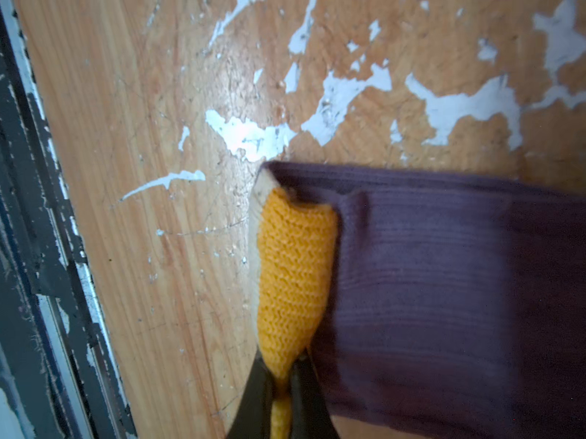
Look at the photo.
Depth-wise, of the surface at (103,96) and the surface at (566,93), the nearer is the surface at (566,93).
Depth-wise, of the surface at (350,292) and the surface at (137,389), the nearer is the surface at (350,292).
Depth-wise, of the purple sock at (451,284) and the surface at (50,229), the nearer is the purple sock at (451,284).
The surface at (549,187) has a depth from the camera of 7.7 centimetres.
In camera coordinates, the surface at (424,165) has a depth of 8.4 centimetres.
